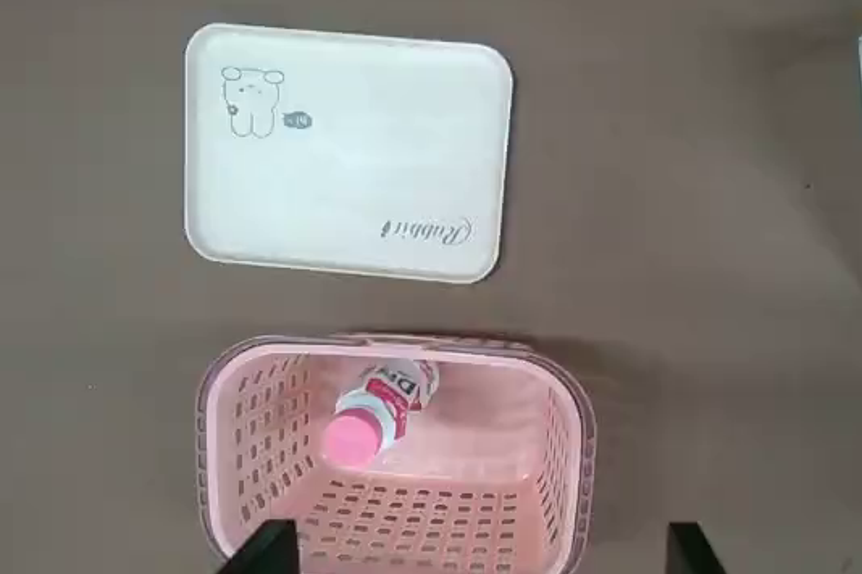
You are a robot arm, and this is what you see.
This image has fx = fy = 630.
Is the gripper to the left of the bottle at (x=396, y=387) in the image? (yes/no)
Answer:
no
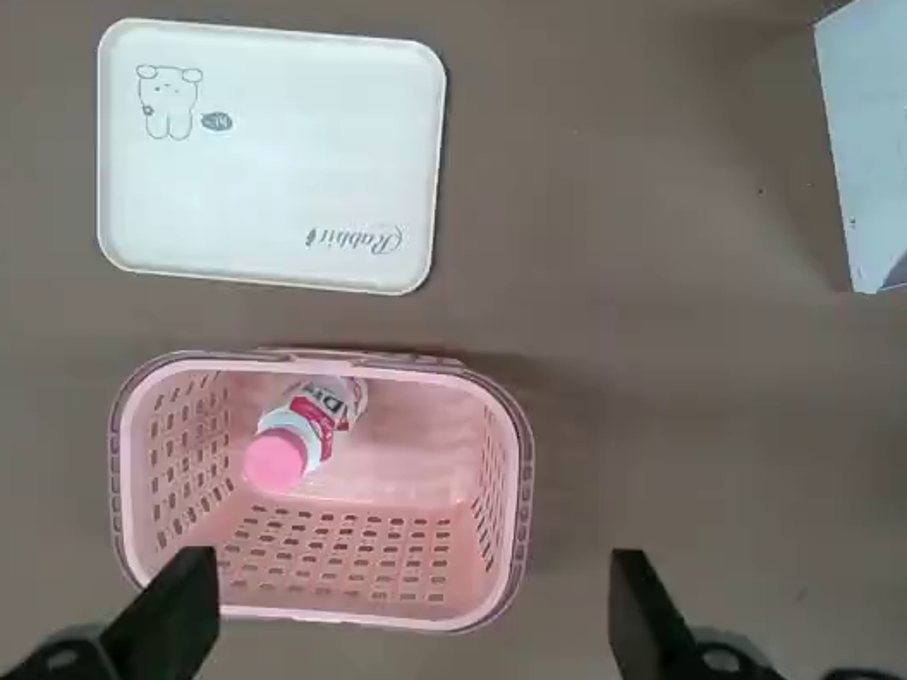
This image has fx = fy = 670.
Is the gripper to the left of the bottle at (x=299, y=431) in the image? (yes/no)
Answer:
no
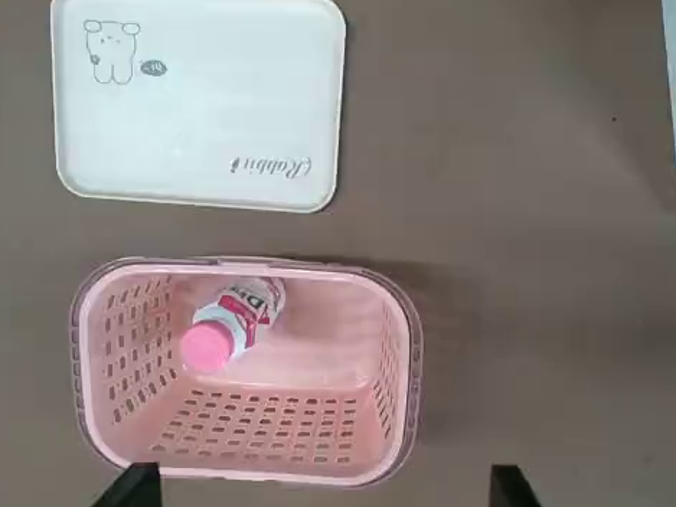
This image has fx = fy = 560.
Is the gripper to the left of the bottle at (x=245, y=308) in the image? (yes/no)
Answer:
no
